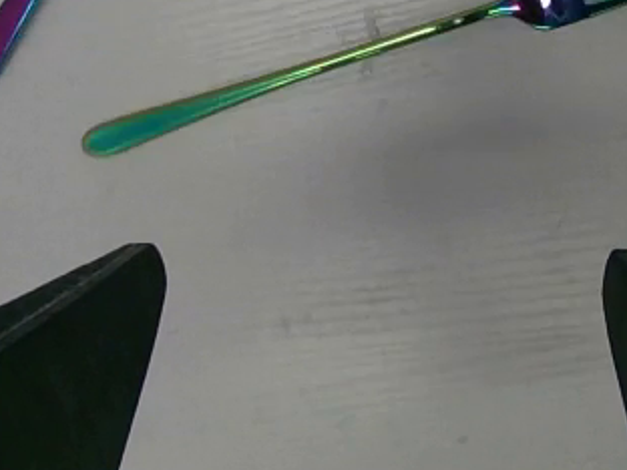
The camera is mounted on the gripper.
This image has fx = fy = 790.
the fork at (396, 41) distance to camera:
25 centimeters.
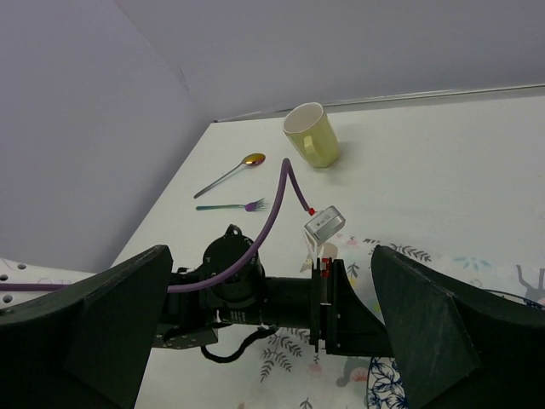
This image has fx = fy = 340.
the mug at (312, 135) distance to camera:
59 centimeters.
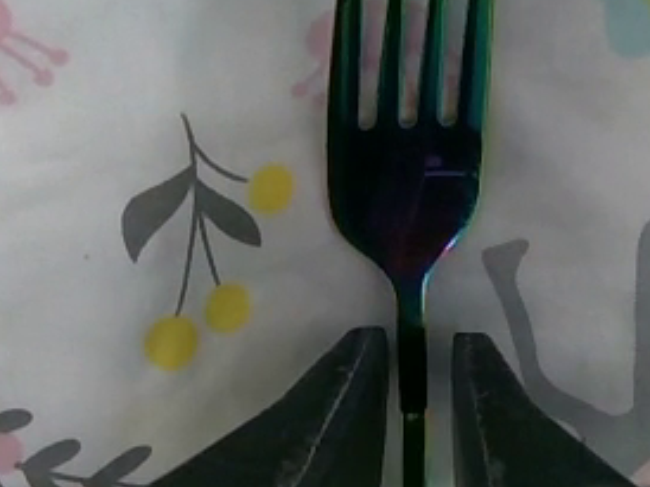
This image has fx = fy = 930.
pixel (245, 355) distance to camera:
14 centimeters.
